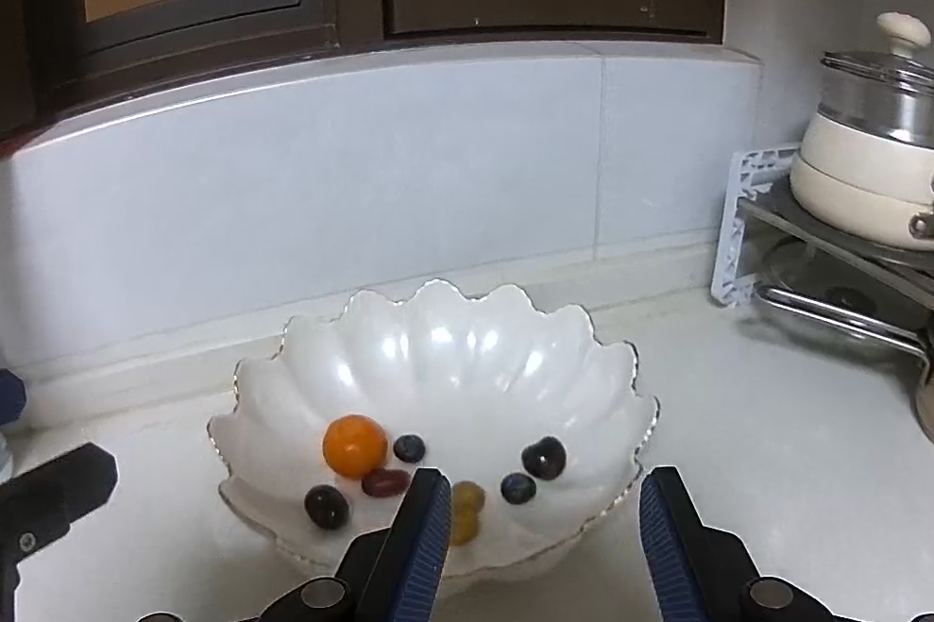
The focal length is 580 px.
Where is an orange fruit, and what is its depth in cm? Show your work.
Position in the image: (355, 445)
Edges: (338, 418), (370, 471)
Apparent span = sqrt((370 - 338)**2 + (471 - 418)**2) = 62 px
Real span ~ 4.1 cm
Depth = focal length * real span / apparent span = 580 * 4.1 / 62 = 38.4 cm
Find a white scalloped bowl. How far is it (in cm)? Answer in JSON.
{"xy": [491, 374], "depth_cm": 45.7}
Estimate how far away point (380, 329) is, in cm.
45.6
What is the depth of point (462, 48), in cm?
45.4
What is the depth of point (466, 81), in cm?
43.2
